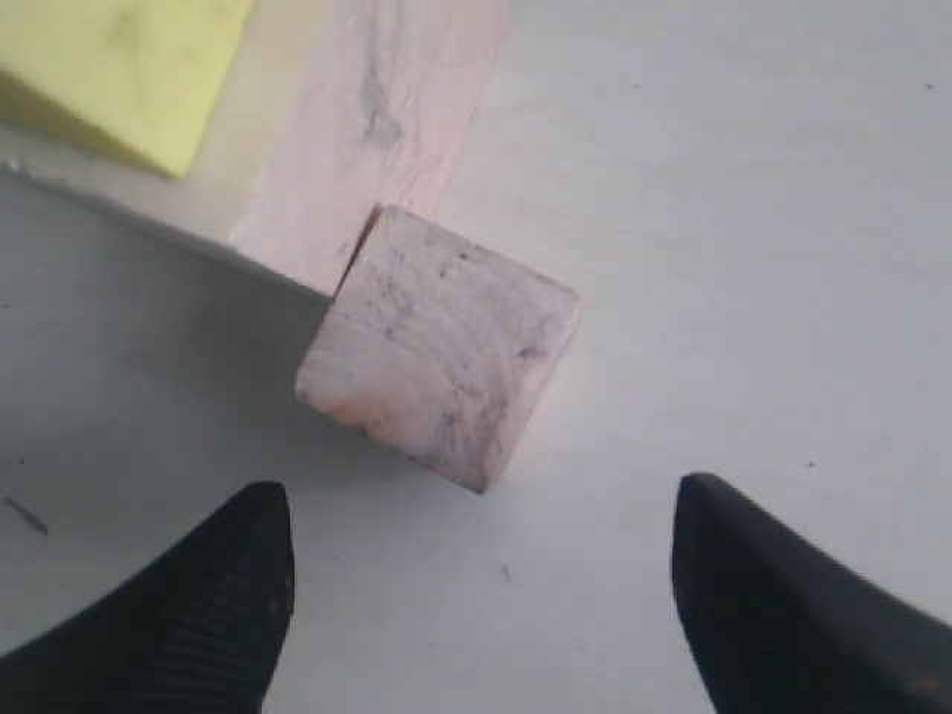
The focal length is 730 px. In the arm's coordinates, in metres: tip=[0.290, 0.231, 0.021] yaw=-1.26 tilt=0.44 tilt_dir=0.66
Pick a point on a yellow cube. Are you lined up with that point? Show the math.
Yellow cube: at (113, 78)
Going straight down, the gripper lands at: (506, 491)
Gap right in the picture ≈ -0.033 m
Gap up in the picture ≈ 0.057 m
Picture right, in the arm's axes = (cos(yaw), sin(yaw)) = (cos(-1.26), sin(-1.26)) = (0.306, -0.952)
Picture up, in the arm's axes = (-sin(yaw), cos(yaw)) = (0.952, 0.306)
Move = gap right × picture right + gap up × picture up = -0.033 × (0.306, -0.952) + 0.057 × (0.952, 0.306) = (0.044, 0.049) m
Target = tip + move = (0.290, 0.231) + (0.044, 0.049) = (0.334, 0.280) m
Distance to move = √(0.044² + 0.049²) = 0.066 m
Lined up (within 0.02 m)? 0.066 ≥ 0.02, so no
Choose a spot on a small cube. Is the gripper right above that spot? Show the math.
Small cube: at (438, 348)
Going straight down, the gripper lands at: (506, 491)
Gap right in the picture ≈ -0.009 m
Gap up in the picture ≈ 0.030 m
Picture right, in the arm's axes = (cos(yaw), sin(yaw)) = (cos(-1.26), sin(-1.26)) = (0.306, -0.952)
Picture up, in the arm's axes = (-sin(yaw), cos(yaw)) = (0.952, 0.306)
Move = gap right × picture right + gap up × picture up = -0.009 × (0.306, -0.952) + 0.030 × (0.952, 0.306) = (0.026, 0.018) m
Target = tip + move = (0.290, 0.231) + (0.026, 0.018) = (0.316, 0.249) m
Distance to move = √(0.026² + 0.018²) = 0.032 m
Lined up (within 0.02 m)? 0.032 ≥ 0.02, so no
